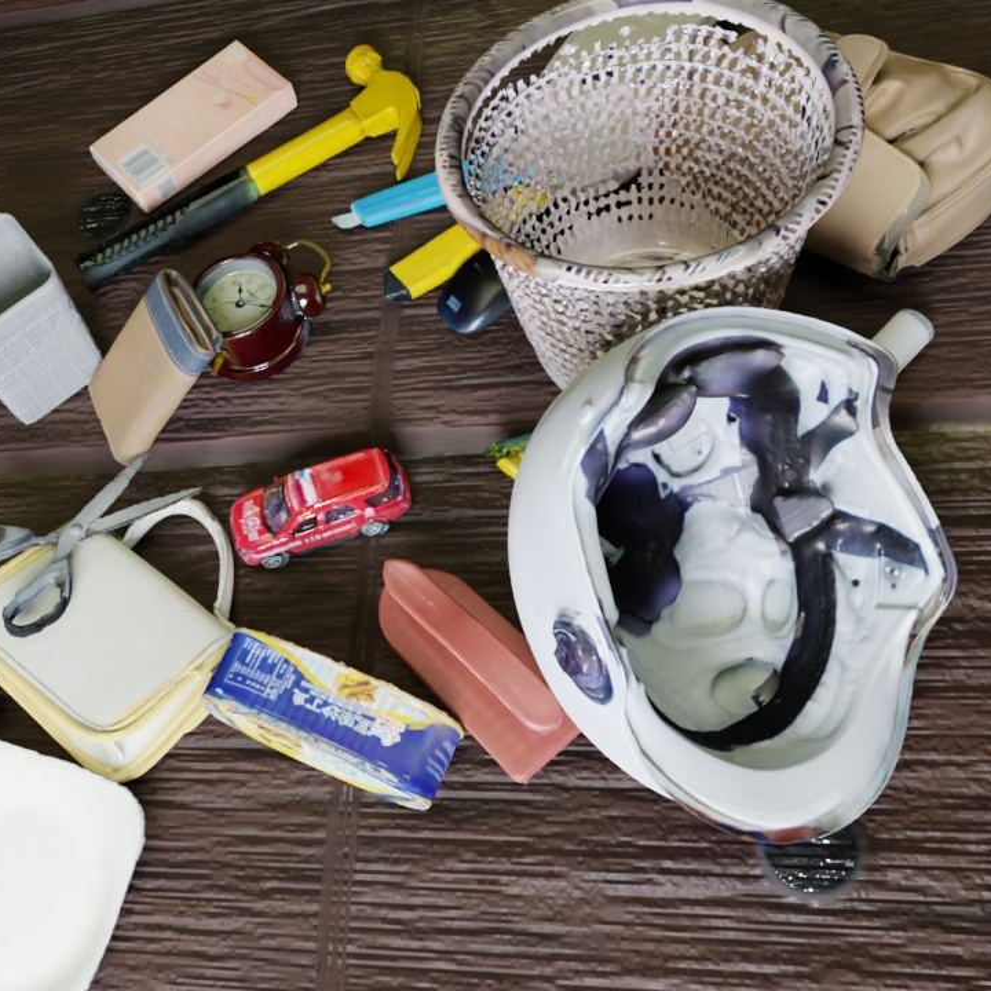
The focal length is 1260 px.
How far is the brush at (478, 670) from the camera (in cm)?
72.5
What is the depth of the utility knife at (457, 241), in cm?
91.4
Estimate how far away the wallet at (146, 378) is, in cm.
88.0
